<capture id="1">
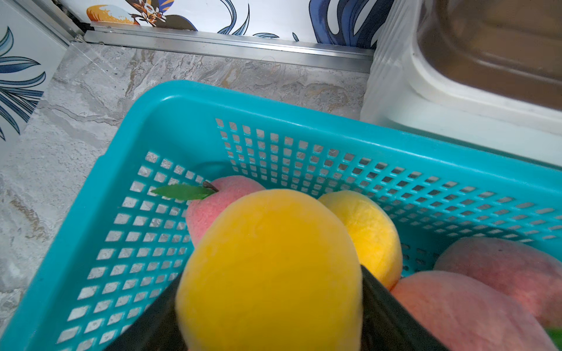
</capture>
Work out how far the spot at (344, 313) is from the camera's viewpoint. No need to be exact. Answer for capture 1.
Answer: about 0.07 m
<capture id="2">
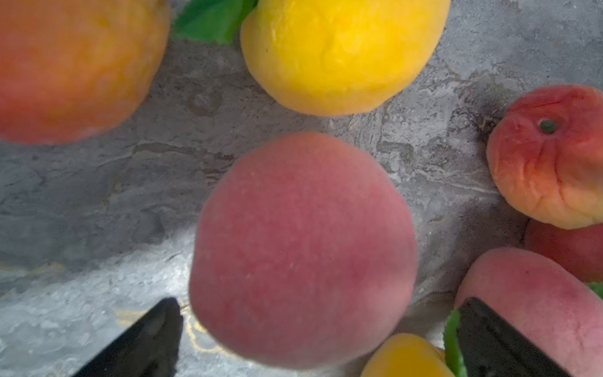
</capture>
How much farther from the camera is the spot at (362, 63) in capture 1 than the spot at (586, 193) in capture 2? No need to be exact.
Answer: 0.14 m
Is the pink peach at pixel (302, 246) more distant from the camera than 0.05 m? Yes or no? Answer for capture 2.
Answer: yes
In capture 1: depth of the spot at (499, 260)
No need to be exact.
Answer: about 0.13 m
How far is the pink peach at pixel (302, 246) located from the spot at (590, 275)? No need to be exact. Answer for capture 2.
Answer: about 0.19 m
